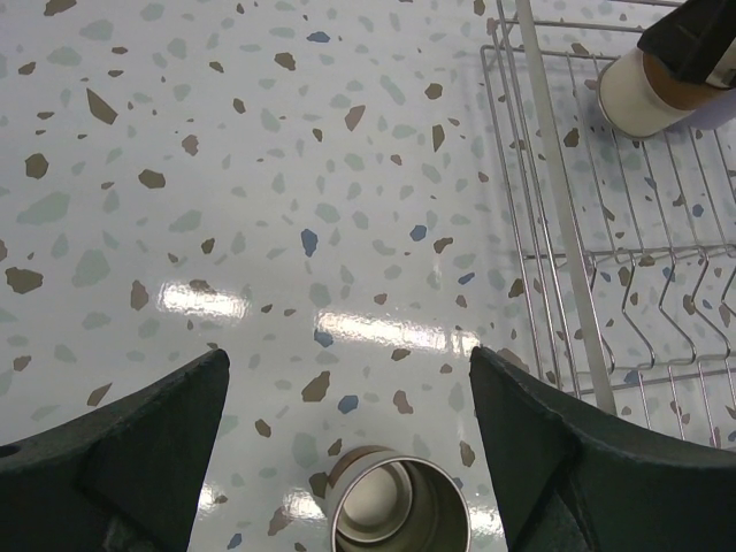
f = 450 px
**How much farther than the spot at 363,404 is the spot at 648,201 from the camera? Report lengths in inches.**
3.9

**Estimate, in the real 3D scene, the distance from the spot at 584,154 to the spot at 423,530. Report lengths in inches.**
13.9

**What's the distance to the spot at 584,154 from the camera position? Report lengths in inches.**
16.6

**If you measured from the camera, would the spot at 423,530 or the spot at 374,20 be closer?**
spot at 423,530

**Checking: how far is the spot at 363,404 from the spot at 427,106? Report lengths in inches.**
10.2

